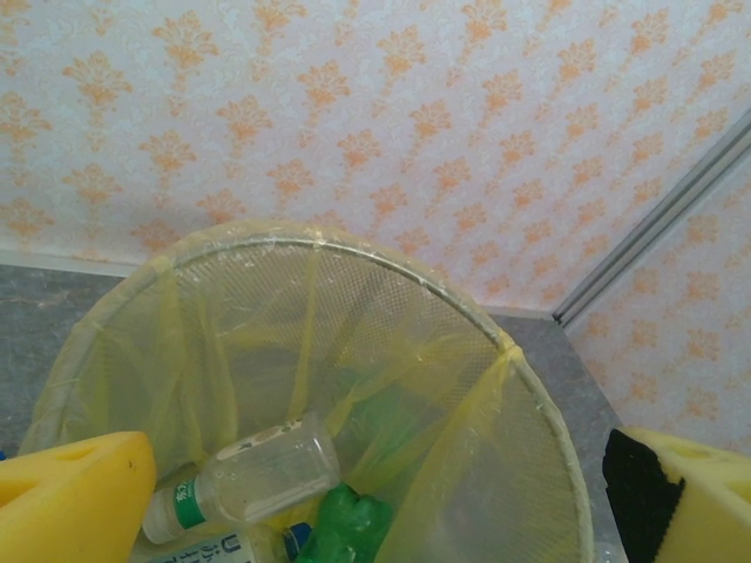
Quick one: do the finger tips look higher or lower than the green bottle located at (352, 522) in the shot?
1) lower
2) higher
2)
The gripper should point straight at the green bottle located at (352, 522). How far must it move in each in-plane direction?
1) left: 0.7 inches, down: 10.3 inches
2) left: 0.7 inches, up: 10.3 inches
1)
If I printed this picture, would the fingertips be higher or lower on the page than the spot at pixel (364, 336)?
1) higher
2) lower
2)
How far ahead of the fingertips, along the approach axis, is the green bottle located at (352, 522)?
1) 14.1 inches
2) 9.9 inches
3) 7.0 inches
3)
